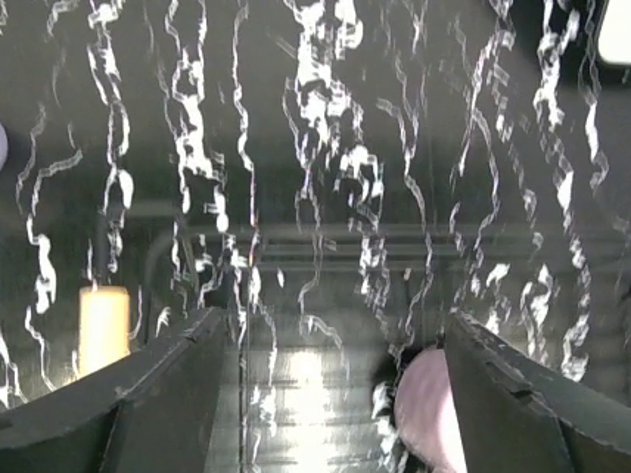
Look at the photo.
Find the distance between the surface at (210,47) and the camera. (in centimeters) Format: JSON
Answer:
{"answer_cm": 46}
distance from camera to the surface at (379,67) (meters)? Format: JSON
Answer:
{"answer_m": 0.49}
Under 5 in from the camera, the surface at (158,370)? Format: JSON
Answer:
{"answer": true}
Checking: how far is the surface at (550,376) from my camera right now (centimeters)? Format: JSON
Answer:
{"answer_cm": 10}
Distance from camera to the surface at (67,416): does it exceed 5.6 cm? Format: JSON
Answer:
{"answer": true}
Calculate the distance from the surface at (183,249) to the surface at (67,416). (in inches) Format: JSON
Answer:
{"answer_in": 14}
